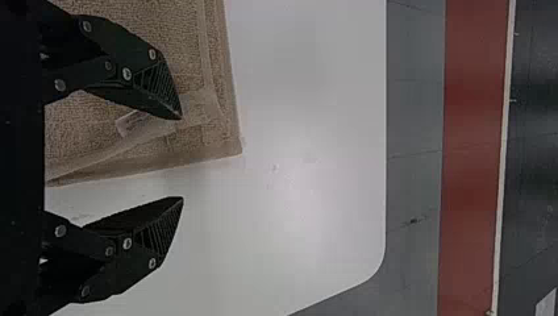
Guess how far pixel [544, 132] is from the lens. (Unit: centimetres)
274 centimetres
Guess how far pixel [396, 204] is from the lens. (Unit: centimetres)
164 centimetres
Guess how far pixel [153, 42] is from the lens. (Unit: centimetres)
21 centimetres
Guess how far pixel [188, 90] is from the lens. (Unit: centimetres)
22 centimetres
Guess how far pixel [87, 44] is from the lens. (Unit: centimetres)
12 centimetres
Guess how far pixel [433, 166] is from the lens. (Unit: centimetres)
180 centimetres
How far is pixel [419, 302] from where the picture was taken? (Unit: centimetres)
184 centimetres
